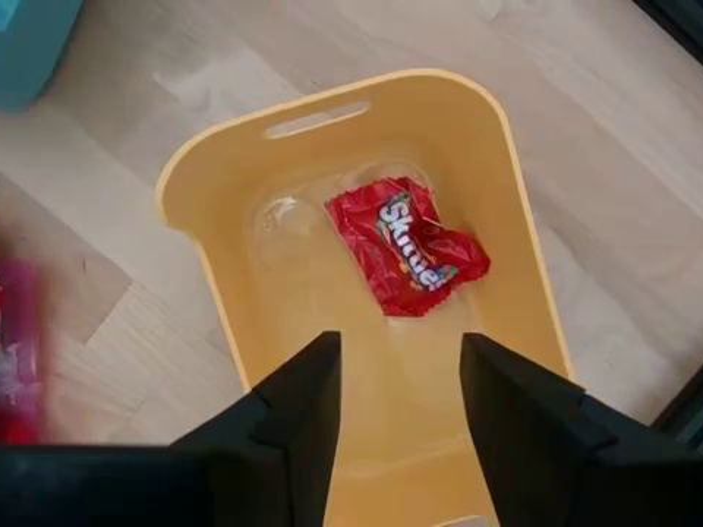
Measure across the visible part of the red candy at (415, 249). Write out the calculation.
Actual span ≈ 7.2 cm
Edge pixels: (376, 182), (444, 299)
Span in pixels = sqrt((444 - 376)^2 + (299 - 182)^2) = 135 px
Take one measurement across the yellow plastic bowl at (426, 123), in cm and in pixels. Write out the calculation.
Actual span ≈ 14.0 cm
Edge pixels: (233, 354), (541, 266)
Span in pixels = sqrt((541 - 233)^2 + (354 - 266)^2) = 320 px
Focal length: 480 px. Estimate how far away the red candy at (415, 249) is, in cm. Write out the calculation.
Depth = focal length * actual span / span in pixels = 480 * 7.2 / 135 = 25.6 cm
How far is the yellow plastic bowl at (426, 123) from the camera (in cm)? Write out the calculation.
Depth = focal length * actual span / span in pixels = 480 * 14.0 / 320 = 21.0 cm
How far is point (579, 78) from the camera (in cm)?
26.3
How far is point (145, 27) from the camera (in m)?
0.258
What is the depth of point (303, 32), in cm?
25.9
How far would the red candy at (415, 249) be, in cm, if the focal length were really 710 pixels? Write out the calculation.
Depth = focal length * actual span / span in pixels = 710 * 7.2 / 135 = 37.9 cm
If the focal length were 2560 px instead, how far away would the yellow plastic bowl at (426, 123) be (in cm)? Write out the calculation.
Depth = focal length * actual span / span in pixels = 2560 * 14.0 / 320 = 112.0 cm
